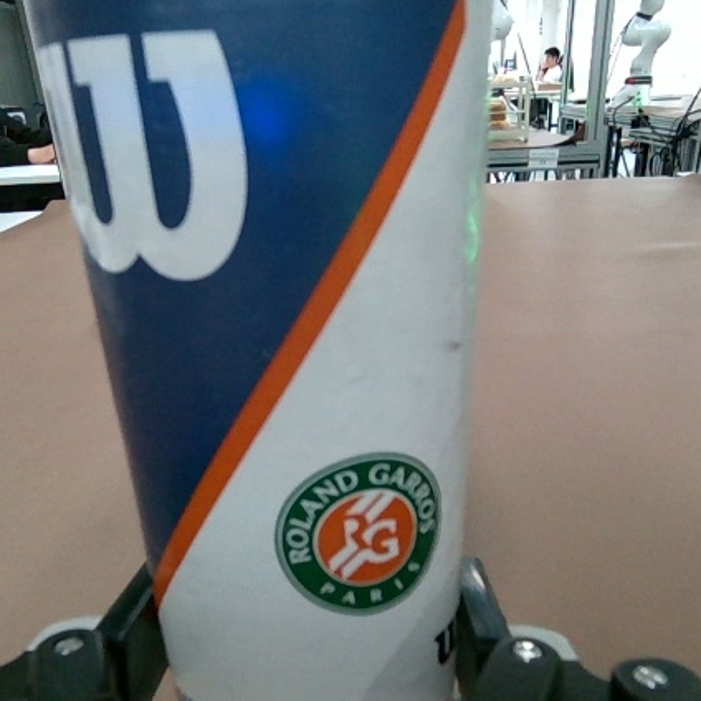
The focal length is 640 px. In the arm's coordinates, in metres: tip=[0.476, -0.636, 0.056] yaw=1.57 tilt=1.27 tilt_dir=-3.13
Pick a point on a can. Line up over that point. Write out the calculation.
Can: at (271, 126)
Spot straight below the gripper: below the picture
Gap right in the picture ≈ 0.007 m
Gap up in the picture ≈ -0.050 m, after correcting for the viewing angle (in raw pixels, the point is above the landing spot)
Picture right, in the arm's axes = (cos(yaw), sin(yaw)) = (cos(1.57), sin(1.57)) = (0.001, 1.000)
Picture up, in the arm's axes = (-sin(yaw), cos(yaw)) = (-1.000, 0.001)
Move = gap right × picture right + gap up × picture up = 0.007 × (0.001, 1.000) + (-0.050) × (-1.000, 0.001) = (0.050, 0.007) m
Goal = tip + move = (0.476, -0.636) + (0.050, 0.007) = (0.526, -0.629) m
Length of the move = √(0.050² + 0.007²) = 0.050 m
Lined up to begin with (within 0.02 m)? 0.050 ≥ 0.02, so no
